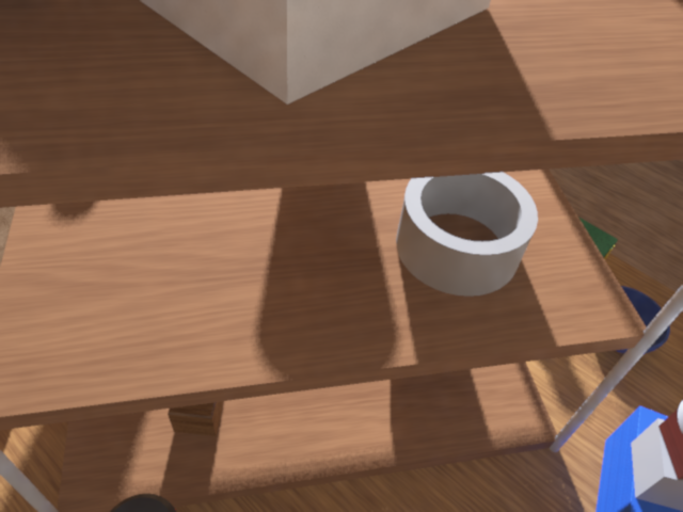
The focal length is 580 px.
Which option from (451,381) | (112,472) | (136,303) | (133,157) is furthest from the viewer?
(451,381)

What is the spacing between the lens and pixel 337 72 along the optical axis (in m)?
0.273

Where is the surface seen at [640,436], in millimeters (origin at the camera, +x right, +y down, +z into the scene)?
(254, 153, 491)

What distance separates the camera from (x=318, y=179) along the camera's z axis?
252 mm

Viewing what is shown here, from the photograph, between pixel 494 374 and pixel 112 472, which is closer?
pixel 112 472

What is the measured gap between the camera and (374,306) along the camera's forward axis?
1.395 ft

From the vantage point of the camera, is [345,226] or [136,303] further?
[345,226]

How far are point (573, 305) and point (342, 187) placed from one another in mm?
212

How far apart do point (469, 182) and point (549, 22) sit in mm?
156

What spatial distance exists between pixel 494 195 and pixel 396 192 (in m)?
0.087

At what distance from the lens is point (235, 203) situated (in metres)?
0.485

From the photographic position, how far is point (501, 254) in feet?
1.328

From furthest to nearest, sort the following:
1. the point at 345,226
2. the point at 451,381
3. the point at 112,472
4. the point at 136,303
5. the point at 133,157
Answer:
1. the point at 451,381
2. the point at 112,472
3. the point at 345,226
4. the point at 136,303
5. the point at 133,157

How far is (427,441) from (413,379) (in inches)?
2.63

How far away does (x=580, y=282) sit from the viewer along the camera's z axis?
45.4 centimetres

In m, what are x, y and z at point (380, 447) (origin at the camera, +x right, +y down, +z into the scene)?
(0.037, 0.182, 0.551)

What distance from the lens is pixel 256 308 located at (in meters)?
0.417

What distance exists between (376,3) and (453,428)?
427 mm

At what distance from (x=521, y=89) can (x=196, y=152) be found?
0.160m

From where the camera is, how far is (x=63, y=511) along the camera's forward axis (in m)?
0.495

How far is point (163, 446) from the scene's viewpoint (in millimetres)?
537

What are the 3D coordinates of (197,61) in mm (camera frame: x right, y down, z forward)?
(-69, -94, 281)

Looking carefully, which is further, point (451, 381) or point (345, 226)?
point (451, 381)
